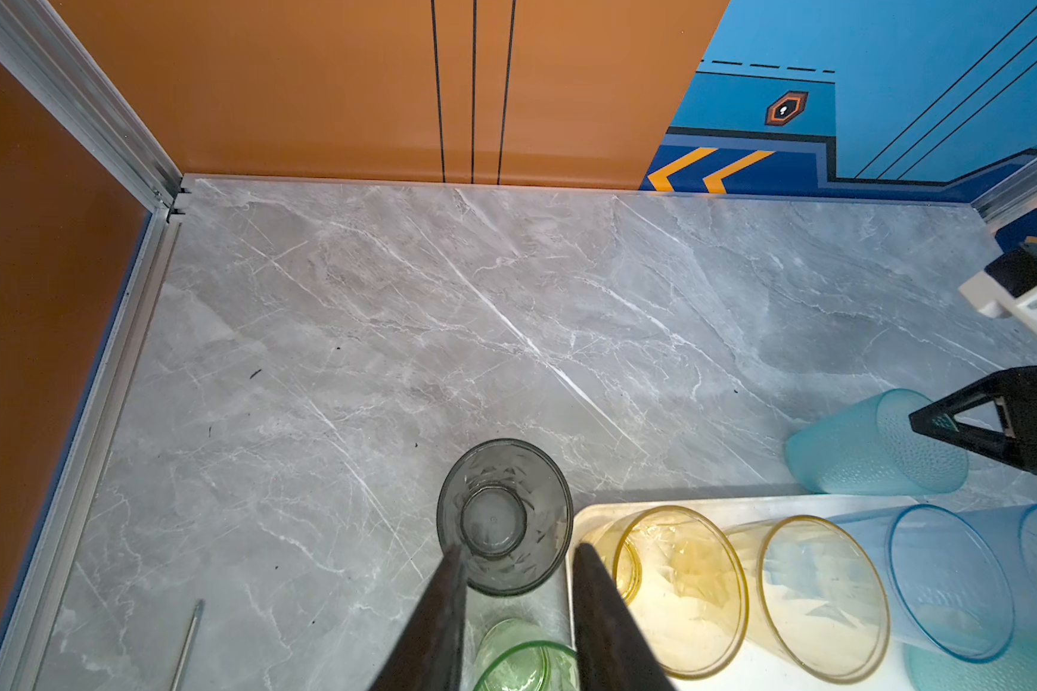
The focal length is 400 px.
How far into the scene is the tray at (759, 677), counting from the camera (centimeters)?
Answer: 34.3 cm
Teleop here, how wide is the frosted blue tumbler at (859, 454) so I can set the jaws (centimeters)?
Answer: 7.8 cm
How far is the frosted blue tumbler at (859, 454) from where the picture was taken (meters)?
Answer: 0.332 m
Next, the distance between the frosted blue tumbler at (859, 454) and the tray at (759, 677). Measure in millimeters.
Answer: 198 mm
